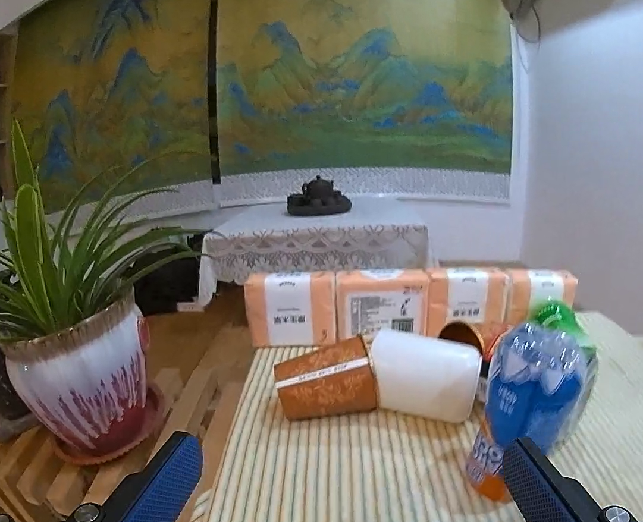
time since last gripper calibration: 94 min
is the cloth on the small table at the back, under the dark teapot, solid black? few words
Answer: No, it's white lace.
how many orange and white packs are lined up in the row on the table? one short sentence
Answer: There are four packs in the row.
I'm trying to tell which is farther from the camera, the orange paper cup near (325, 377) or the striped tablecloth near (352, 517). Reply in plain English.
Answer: The orange paper cup is more distant.
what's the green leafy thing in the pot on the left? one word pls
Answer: Plant
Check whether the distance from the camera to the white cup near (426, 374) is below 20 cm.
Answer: Nope
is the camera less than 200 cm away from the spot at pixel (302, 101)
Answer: Yep
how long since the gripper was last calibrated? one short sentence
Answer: The gripper was last calibrated 94 minutes ago.
